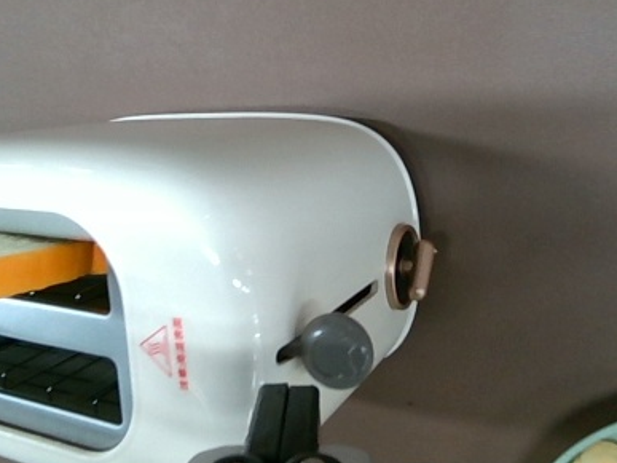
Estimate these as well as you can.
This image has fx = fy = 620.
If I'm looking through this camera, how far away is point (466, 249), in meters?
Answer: 0.310 m
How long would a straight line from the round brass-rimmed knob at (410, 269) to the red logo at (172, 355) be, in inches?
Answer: 4.9 in
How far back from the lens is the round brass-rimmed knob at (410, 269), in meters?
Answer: 0.281 m
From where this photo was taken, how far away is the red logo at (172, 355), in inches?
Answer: 7.7 in
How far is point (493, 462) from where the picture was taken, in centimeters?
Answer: 32.8 cm
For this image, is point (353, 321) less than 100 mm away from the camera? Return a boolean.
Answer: false
